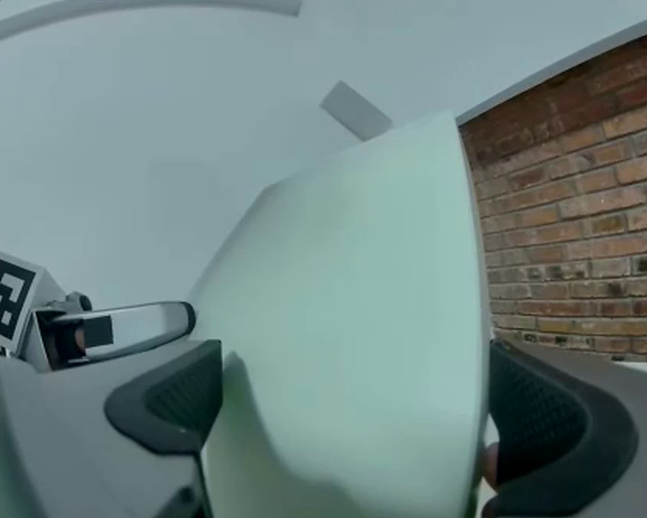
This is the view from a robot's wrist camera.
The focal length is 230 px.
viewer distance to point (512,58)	34.9 cm
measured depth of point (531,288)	62.4 cm
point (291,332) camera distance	9.2 cm
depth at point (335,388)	6.9 cm
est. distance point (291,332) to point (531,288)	88.2 cm
